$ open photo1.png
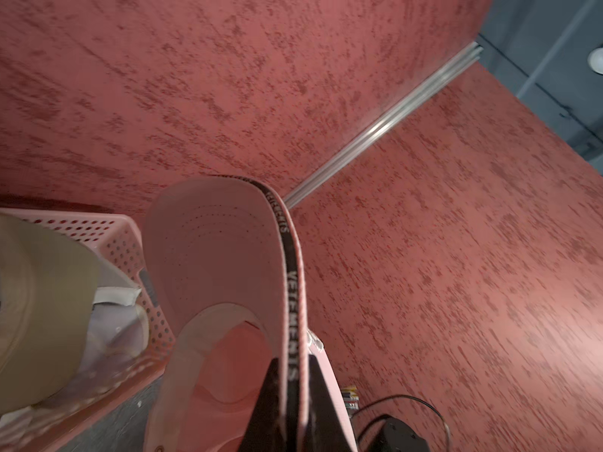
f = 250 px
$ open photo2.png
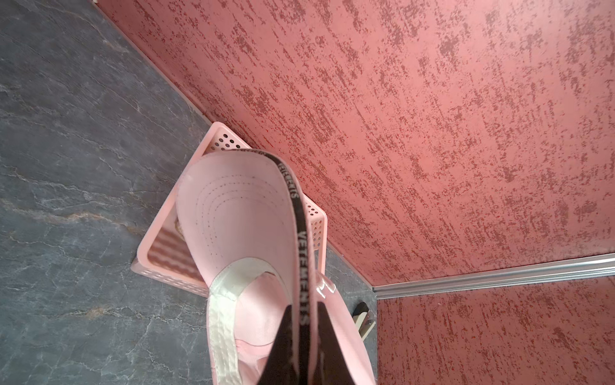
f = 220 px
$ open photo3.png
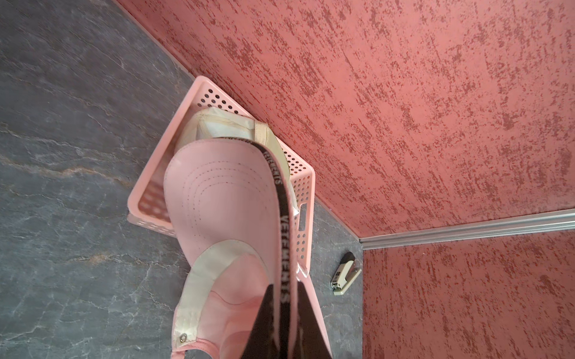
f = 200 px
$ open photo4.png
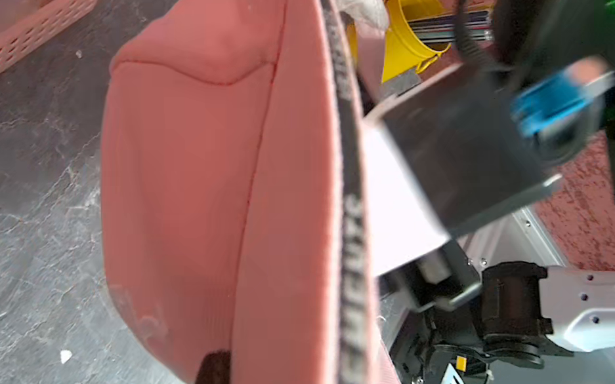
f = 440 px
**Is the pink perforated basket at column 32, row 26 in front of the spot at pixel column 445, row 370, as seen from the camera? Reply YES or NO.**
YES

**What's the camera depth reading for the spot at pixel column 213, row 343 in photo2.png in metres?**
It's 0.169 metres away.

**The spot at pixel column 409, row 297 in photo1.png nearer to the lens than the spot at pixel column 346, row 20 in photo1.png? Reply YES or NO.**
NO

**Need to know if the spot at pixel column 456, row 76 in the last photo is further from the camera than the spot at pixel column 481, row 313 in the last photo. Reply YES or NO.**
NO

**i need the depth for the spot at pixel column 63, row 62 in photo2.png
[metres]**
Around 0.315 metres.

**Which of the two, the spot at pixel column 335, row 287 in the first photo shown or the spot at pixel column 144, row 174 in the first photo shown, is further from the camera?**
I think the spot at pixel column 335, row 287 in the first photo shown.

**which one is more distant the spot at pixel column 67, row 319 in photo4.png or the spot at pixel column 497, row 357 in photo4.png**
The spot at pixel column 497, row 357 in photo4.png is further.

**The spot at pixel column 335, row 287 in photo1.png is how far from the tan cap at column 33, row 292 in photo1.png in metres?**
Around 0.672 metres, point to point.

